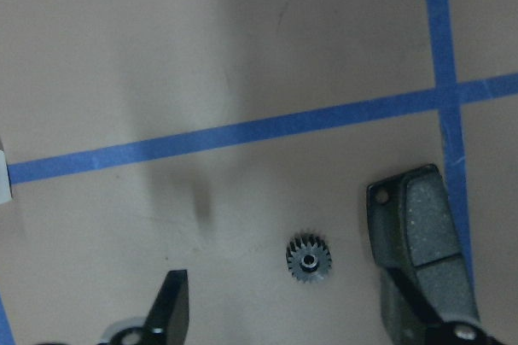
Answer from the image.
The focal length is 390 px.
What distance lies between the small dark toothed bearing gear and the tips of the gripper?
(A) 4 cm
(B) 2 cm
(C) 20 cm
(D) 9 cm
A

